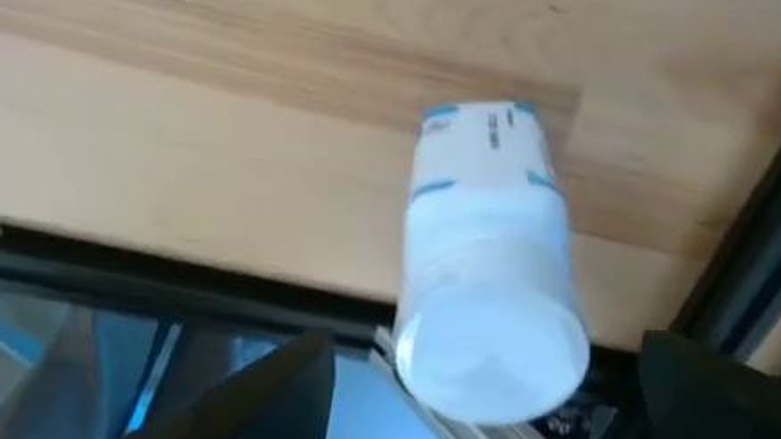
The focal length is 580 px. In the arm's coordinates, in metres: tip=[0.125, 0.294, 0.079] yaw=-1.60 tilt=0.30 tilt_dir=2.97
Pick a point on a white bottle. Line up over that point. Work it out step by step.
White bottle: at (491, 339)
Going straight down, the gripper lands at: (495, 336)
Gap right in the picture ≈ 0.000 m
Gap up in the picture ≈ -0.001 m
Picture right, in the arm's axes = (cos(yaw), sin(yaw)) = (cos(-1.60), sin(-1.60)) = (-0.029, -1.000)
Picture up, in the arm's axes = (-sin(yaw), cos(yaw)) = (1.000, -0.029)
Move = gap right * picture right + gap up * picture up = 0.000 * (-0.029, -1.000) + (-0.001) * (1.000, -0.029) = (-0.001, 0.000) m
Goal = tip + move = (0.125, 0.294) + (-0.001, 0.000) = (0.124, 0.294) m
Length of the move = sqrt((-0.001)^2 + 0.000^2) = 0.001 m
Lined up before the move (within 0.02 m)? 0.001 < 0.02, so yes
